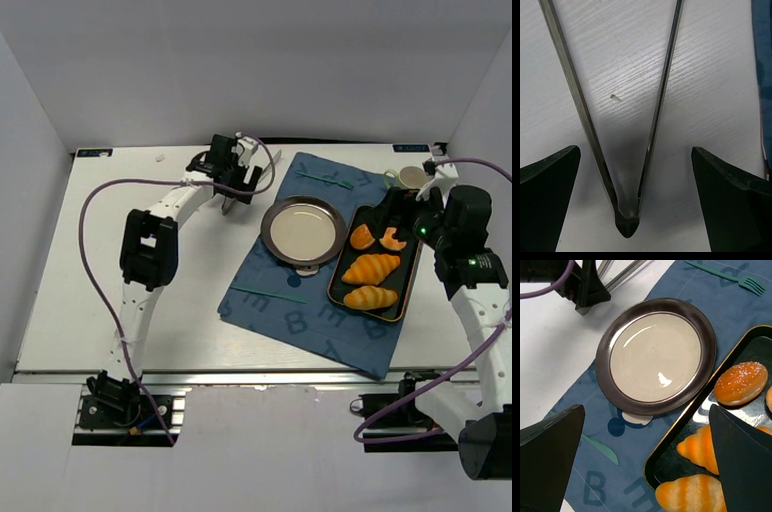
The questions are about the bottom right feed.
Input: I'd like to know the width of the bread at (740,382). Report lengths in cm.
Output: 5.8 cm.
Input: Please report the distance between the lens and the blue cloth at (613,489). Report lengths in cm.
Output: 39.4 cm.
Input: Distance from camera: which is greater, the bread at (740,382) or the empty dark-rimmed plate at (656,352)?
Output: The empty dark-rimmed plate.
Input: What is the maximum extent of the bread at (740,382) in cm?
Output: 8.4 cm.
